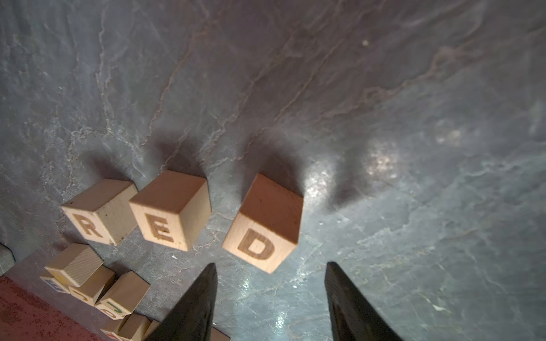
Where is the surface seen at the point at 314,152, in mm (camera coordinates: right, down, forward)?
(22, -7, 93)

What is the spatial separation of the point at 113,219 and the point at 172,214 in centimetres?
6.2

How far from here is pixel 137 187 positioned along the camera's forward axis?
0.466 feet

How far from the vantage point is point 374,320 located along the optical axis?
6.2cm

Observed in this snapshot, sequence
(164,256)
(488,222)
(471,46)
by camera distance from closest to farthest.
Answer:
1. (471,46)
2. (488,222)
3. (164,256)

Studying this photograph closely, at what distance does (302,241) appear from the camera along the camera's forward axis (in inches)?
4.98

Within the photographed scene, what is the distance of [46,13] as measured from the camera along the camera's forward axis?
92mm

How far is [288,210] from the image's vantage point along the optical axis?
0.317 ft

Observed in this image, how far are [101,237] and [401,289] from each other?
0.202 metres

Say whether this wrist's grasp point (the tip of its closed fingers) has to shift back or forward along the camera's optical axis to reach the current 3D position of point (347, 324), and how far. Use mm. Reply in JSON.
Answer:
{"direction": "back", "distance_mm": 25}

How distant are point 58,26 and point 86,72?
0.066 feet

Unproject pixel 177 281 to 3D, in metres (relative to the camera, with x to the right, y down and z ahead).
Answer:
(-0.099, 0.115, 0.206)

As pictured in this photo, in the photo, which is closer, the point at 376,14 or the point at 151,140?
the point at 376,14

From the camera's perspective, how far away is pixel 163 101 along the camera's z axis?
100mm

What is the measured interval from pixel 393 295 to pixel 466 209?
0.251ft

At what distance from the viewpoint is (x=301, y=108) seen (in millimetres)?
84

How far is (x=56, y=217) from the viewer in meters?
0.203

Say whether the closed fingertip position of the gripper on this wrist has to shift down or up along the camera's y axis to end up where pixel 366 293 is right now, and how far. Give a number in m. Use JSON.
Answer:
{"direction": "down", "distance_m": 0.033}

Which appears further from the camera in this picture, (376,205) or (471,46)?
(376,205)

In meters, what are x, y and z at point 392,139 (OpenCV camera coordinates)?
(0.052, -0.011, 0.082)

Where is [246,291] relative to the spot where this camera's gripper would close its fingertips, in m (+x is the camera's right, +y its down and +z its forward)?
(-0.022, 0.058, 0.084)

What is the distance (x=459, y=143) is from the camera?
0.248 ft

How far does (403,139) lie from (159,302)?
1.047 ft

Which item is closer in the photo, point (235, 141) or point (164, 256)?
point (235, 141)

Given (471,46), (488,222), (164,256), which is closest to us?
(471,46)

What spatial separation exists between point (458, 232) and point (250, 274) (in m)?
0.141

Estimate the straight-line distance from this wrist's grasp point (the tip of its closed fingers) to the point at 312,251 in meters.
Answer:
0.044
